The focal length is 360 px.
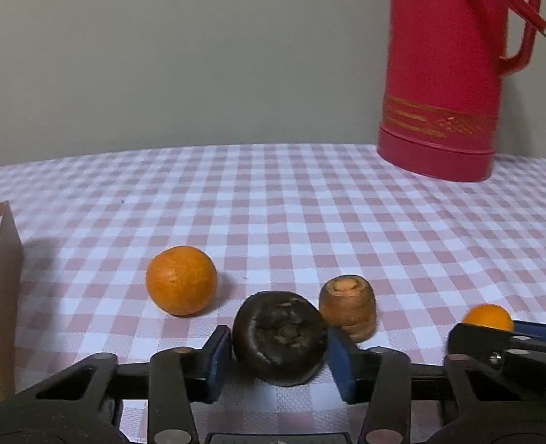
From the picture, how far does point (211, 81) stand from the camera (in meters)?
0.452

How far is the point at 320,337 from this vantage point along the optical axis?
14.0cm

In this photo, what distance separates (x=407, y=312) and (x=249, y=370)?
0.101 metres

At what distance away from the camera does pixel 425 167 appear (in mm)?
370

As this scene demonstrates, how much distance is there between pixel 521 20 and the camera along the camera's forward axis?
1.288 ft

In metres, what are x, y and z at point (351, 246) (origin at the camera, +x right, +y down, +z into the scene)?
(0.055, 0.017, 0.251)

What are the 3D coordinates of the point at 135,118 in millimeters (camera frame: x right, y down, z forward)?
(-194, -148, 471)

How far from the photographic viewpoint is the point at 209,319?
0.614ft

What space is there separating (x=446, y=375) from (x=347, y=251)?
0.166 m

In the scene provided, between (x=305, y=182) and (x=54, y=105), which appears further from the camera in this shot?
(x=54, y=105)

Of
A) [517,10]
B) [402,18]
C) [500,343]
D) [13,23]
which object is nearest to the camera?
[500,343]

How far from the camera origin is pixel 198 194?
0.329 metres

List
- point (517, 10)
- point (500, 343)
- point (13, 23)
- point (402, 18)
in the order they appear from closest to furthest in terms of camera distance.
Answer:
point (500, 343)
point (517, 10)
point (402, 18)
point (13, 23)

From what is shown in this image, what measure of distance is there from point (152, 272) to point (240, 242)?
88mm

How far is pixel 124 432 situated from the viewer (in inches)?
4.77

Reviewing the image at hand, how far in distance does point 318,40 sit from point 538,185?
0.341 m

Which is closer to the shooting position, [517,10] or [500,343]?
[500,343]

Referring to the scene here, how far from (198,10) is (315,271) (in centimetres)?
37.8

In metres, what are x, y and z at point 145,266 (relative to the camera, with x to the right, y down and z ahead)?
(-0.085, 0.029, 0.231)

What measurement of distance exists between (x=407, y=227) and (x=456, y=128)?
0.498 feet

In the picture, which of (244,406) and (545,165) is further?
(545,165)

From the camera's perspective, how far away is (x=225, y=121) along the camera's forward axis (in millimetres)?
478

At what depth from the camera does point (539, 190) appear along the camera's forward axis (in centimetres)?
35.5
